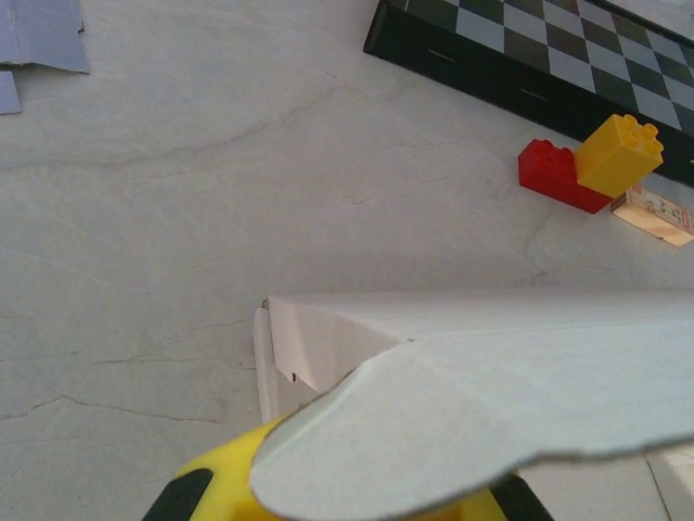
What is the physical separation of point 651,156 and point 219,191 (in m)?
0.27

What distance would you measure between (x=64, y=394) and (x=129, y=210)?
0.297ft

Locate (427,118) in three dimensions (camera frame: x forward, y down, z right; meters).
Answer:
(0.315, -0.106, 0.065)

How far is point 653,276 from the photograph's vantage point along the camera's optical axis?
299 mm

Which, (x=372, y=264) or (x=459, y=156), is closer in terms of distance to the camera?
(x=372, y=264)

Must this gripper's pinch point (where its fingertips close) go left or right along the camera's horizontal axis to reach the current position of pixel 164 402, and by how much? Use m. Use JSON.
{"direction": "left", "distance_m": 0.073}

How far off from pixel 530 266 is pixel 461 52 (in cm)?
17.0

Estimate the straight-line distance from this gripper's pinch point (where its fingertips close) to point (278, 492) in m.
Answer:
0.04

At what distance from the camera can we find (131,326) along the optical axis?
7.25 inches

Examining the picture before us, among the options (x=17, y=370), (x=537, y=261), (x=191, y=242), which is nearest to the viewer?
(x=17, y=370)

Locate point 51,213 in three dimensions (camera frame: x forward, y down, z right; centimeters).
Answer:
(19.9, -2.3, -13.6)

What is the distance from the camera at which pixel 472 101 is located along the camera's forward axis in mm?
343

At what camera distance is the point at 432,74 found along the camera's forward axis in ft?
1.11

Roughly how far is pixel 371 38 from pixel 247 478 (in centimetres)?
33.8

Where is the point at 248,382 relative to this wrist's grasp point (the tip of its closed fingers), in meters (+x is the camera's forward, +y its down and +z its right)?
(0.093, 0.018, -0.041)

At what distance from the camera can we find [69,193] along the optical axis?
206mm

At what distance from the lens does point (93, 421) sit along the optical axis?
0.16 metres

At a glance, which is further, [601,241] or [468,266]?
[601,241]

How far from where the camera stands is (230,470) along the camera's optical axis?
0.06 meters

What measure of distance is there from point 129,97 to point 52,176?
6.9 centimetres

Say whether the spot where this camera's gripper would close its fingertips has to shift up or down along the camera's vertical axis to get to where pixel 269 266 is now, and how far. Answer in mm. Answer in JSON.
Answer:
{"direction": "up", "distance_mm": 33}

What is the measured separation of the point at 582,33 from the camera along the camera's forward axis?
14.69 inches

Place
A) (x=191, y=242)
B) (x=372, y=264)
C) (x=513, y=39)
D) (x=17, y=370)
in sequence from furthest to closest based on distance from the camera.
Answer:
(x=513, y=39)
(x=372, y=264)
(x=191, y=242)
(x=17, y=370)

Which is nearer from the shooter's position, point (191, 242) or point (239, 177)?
point (191, 242)

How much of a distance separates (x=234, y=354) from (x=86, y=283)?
73 millimetres

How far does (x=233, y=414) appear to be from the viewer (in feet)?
0.58

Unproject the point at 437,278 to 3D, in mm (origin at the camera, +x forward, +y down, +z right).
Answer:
(244, 9, 55)
